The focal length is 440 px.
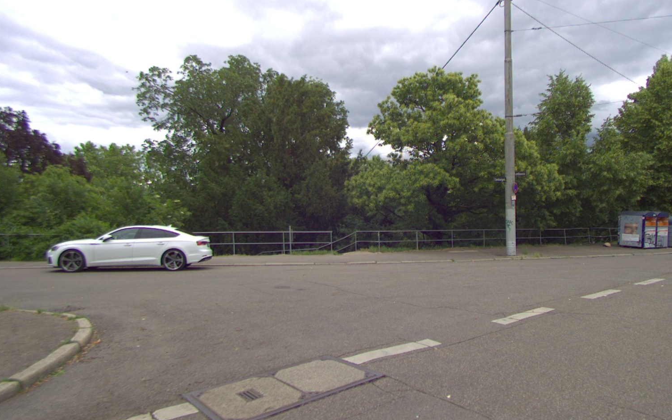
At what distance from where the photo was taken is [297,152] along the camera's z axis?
24982 mm

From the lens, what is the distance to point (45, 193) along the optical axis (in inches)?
725

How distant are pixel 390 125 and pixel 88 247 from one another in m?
14.3

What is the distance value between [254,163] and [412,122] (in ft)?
27.6

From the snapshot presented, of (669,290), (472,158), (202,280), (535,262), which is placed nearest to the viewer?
(669,290)

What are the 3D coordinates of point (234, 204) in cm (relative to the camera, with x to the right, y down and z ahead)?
(-508, -27, 2250)

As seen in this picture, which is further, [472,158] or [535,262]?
[472,158]

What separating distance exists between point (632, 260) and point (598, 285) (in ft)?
27.0

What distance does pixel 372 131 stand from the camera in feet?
82.4

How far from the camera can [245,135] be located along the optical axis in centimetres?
2721

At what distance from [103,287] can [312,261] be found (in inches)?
310

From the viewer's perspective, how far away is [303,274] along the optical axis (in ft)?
39.9

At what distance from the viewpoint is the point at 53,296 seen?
9214mm

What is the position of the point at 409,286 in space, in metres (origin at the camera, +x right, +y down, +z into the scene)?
(1.64, 1.63, 9.77)

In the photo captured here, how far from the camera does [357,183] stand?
2273 centimetres

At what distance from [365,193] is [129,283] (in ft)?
44.8

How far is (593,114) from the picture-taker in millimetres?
26220

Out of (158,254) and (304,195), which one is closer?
(158,254)

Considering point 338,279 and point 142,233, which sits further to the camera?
point 142,233

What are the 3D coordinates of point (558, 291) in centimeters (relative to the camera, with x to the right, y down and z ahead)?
(451, 159, 880)

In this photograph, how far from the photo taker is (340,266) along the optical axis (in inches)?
570

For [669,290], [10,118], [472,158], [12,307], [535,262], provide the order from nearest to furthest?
[12,307] → [669,290] → [535,262] → [472,158] → [10,118]

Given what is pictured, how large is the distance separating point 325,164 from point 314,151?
1213mm
